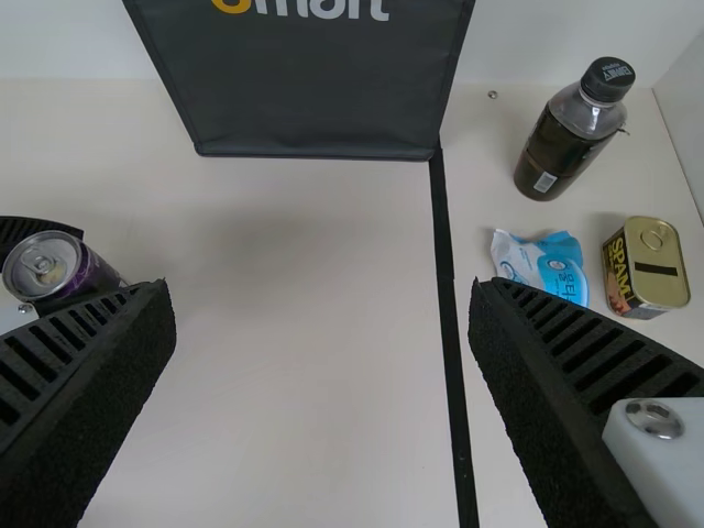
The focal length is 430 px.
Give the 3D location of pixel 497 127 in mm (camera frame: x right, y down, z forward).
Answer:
(189, -178, 561)

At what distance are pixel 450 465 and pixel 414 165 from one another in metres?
0.34

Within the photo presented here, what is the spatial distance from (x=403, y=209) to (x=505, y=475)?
0.29 m

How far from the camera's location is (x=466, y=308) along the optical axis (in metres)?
0.46

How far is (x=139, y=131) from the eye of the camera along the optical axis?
54.9 cm

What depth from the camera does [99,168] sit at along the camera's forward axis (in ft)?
1.72

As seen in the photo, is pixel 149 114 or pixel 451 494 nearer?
pixel 451 494

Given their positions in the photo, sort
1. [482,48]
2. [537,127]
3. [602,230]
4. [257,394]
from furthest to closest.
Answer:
[482,48]
[602,230]
[537,127]
[257,394]

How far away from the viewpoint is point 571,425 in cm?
6.6

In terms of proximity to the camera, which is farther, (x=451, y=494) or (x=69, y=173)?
(x=69, y=173)

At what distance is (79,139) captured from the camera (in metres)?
0.54

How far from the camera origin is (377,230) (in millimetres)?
494

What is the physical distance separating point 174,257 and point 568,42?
54.1 cm

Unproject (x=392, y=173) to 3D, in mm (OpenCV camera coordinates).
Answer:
(48, -110, 528)

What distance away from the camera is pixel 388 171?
529mm

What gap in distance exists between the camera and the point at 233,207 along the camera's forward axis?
505mm

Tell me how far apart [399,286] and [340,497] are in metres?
0.21

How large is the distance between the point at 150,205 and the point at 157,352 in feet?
1.49

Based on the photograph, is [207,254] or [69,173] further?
[69,173]

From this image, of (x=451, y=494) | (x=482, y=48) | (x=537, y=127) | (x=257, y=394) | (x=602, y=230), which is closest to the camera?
(x=451, y=494)

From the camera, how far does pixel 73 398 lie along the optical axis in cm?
7.2

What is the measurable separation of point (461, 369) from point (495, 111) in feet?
1.14

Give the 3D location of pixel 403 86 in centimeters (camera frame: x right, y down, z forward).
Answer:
(5.1, -18.1, 43.9)
